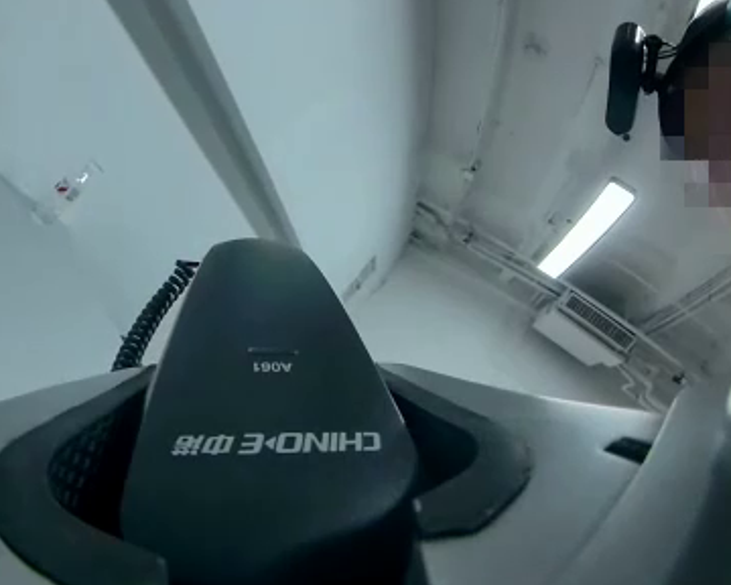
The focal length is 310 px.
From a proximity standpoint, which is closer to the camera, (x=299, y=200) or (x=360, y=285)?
(x=299, y=200)

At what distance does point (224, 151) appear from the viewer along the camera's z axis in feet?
3.456

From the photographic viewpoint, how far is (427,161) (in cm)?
279.4

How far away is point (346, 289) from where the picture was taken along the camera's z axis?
3.000m

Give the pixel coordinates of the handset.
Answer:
[267, 411]

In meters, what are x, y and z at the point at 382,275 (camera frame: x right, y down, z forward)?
(0.209, -0.202, 3.819)

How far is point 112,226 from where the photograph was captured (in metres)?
0.819

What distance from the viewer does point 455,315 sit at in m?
3.804

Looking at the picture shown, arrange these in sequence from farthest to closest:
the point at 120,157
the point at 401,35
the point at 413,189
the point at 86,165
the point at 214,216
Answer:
the point at 413,189 > the point at 401,35 > the point at 214,216 > the point at 120,157 > the point at 86,165

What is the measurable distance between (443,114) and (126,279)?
245.6cm

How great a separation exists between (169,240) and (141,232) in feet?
0.513

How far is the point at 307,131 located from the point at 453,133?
1621 mm

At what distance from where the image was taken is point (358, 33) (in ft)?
3.585

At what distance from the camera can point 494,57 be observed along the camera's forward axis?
1537 millimetres

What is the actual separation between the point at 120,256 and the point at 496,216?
3.176m

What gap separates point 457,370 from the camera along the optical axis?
361.3 cm

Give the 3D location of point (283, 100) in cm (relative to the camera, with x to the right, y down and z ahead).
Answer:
(-27.2, -71.6, 97.6)

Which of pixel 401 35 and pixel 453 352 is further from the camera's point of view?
pixel 453 352
